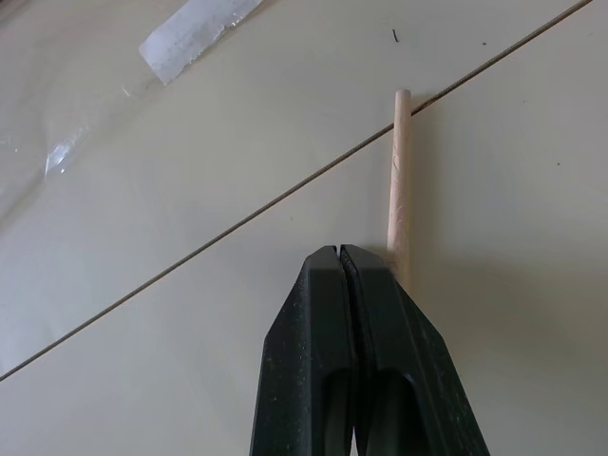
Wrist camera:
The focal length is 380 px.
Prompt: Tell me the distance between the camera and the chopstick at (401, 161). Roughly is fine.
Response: Roughly 109 mm.

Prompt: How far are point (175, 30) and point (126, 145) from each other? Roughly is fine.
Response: Roughly 48 mm.

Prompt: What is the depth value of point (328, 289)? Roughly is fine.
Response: Roughly 72 mm.

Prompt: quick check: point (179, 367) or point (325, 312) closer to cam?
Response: Point (325, 312).

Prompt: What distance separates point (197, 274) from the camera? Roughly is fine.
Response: Roughly 126 mm.

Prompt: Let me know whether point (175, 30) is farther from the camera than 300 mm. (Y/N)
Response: N.

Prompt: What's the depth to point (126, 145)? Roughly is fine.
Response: Roughly 143 mm.

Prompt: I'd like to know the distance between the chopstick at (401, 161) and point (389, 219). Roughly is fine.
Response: Roughly 17 mm.

